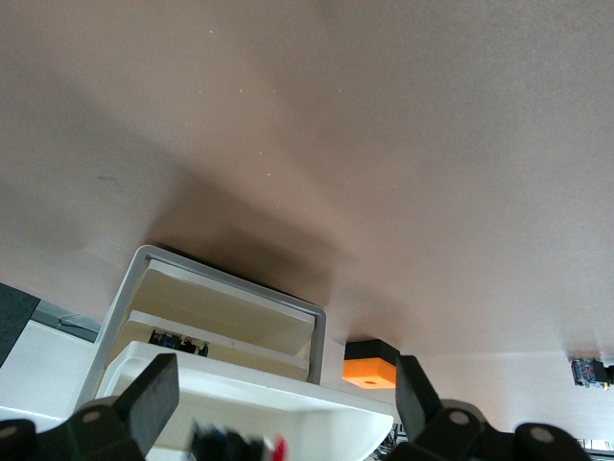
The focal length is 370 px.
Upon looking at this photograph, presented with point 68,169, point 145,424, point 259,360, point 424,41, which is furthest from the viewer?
point 259,360

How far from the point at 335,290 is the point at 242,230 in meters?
0.164

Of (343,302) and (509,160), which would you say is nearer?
(509,160)

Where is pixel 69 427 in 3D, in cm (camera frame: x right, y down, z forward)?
(-6.5, 5.3, 10.0)

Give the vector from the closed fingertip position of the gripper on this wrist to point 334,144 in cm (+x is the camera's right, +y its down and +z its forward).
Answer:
(2.9, -13.2, 12.5)

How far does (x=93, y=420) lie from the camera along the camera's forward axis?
0.102m

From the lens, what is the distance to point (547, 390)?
747 millimetres

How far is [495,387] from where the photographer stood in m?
0.792

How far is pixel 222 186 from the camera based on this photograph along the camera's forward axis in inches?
14.02

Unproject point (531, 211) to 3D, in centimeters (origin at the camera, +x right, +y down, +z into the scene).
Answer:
(19.0, -2.0, 31.8)

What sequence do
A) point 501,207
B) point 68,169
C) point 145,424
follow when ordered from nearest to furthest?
point 145,424, point 501,207, point 68,169

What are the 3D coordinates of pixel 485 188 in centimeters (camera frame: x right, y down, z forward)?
(14.4, -3.8, 30.3)

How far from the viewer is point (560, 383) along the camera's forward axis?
0.698 m

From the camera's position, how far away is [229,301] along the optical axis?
529 millimetres

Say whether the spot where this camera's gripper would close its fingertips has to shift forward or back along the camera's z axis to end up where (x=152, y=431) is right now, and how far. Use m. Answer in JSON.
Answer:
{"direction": "back", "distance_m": 0.039}

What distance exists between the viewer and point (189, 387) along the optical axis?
0.404m

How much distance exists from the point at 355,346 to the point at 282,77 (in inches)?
21.05

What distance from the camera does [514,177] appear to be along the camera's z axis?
28.8 centimetres

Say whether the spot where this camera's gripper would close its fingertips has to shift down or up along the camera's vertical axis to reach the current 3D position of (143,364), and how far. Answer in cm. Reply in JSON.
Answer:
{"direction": "down", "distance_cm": 3.6}

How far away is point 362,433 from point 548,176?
299 millimetres

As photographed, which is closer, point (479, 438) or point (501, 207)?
point (479, 438)

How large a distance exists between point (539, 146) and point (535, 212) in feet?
0.259

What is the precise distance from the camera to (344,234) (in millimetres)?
393

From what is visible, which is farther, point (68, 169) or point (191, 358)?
point (68, 169)

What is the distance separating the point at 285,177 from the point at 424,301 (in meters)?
0.277

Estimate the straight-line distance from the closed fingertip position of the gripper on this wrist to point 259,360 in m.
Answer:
0.363

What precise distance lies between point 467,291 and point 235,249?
29.0 centimetres
